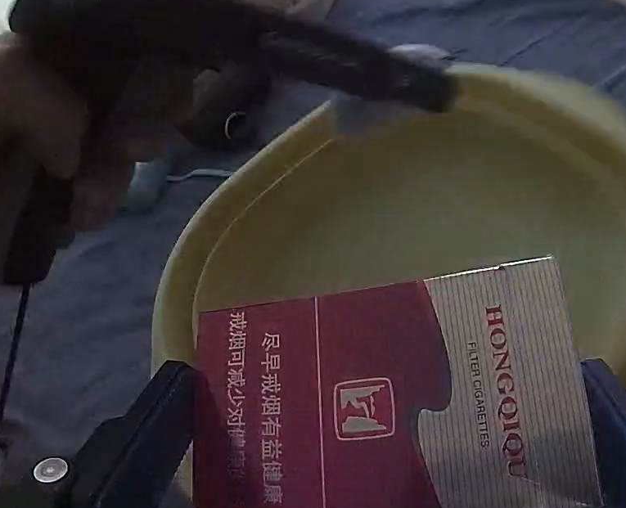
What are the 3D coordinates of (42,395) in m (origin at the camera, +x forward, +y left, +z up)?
(0.436, 0.263, -0.137)

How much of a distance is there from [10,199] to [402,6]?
56.5 centimetres

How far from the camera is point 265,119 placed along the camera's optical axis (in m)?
0.562

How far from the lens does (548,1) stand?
49.8cm

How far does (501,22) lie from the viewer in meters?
0.511

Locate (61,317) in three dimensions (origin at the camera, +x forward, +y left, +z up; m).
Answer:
(0.503, 0.269, -0.070)

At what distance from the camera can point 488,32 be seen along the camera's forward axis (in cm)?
50.9

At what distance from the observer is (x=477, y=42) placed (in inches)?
19.91

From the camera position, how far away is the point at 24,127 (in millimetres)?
144

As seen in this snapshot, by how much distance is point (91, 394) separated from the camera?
41.8cm

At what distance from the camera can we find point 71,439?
0.389 meters

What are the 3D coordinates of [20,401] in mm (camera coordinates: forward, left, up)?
(442, 296, -148)

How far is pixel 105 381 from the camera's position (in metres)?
0.423
